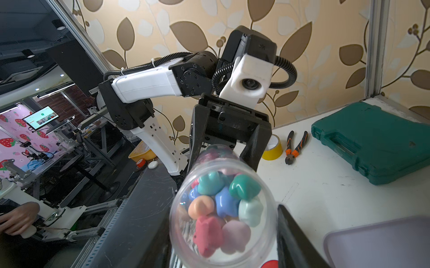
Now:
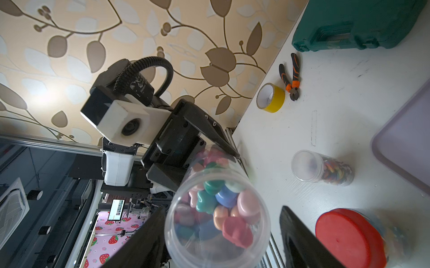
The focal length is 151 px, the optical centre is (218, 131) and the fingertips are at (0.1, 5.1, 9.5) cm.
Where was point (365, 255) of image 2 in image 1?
out of view
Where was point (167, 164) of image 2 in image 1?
[207, 121]
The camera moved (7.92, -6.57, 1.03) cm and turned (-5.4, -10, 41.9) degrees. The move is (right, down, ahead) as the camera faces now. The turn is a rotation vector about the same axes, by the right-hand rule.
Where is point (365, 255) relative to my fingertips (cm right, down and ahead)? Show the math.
Same point in image 1: out of view, so can't triangulate
Depth ≈ 17.7 cm
Right of the camera ≈ 17.2 cm
Down from the camera ≈ 13.7 cm
Offset = (right, down, depth) - fingertips = (17.2, 13.7, 17.7) - (0.1, 5.1, 9.5) = (17.1, 8.6, 8.2) cm
Is that point where the fingertips would close? no
